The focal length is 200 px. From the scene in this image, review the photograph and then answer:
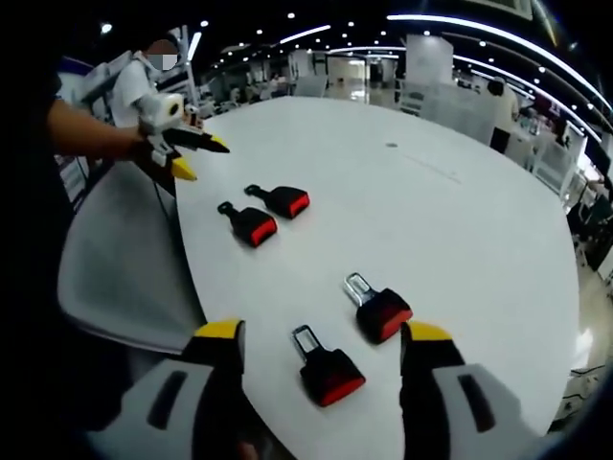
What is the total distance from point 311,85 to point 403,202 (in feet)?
5.552

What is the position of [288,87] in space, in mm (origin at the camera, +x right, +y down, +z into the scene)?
(-597, -3529, 3912)

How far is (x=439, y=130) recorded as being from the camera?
71.0 centimetres

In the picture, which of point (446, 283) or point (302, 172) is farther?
point (302, 172)

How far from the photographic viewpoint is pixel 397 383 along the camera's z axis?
0.504 feet

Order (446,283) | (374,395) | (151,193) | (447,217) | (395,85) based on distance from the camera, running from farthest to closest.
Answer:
(395,85) > (151,193) > (447,217) > (446,283) > (374,395)

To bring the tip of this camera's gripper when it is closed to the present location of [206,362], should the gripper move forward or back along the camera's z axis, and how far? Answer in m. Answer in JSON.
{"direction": "back", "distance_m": 0.064}

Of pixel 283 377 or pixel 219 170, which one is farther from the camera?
pixel 219 170

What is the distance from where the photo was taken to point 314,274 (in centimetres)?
25.9

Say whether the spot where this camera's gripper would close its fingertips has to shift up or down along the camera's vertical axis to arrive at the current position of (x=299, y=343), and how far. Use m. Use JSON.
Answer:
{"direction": "down", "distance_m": 0.055}

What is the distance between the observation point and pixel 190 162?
1.978 ft

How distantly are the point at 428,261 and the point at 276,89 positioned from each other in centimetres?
511.5

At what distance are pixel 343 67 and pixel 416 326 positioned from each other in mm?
5595

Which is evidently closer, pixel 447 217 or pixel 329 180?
pixel 447 217

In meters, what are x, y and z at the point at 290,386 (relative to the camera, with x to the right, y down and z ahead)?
(-0.023, 0.155, 0.163)

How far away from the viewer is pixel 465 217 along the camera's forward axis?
1.028 feet

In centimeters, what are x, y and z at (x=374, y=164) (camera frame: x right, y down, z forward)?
(15.0, -17.1, 45.9)

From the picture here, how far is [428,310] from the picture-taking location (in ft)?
0.676

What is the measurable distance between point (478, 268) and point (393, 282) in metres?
0.154

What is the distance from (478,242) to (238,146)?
741 millimetres

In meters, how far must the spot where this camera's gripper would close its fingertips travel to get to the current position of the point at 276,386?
0.110

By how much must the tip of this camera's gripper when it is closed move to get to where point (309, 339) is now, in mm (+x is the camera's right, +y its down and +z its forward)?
(-8, 53, 74)

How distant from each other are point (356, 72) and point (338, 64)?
0.499 metres

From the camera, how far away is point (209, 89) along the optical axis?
339.8 centimetres

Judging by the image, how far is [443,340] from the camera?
7.2 centimetres

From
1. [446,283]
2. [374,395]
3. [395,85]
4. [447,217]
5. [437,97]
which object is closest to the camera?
[374,395]

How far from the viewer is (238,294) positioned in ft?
0.798
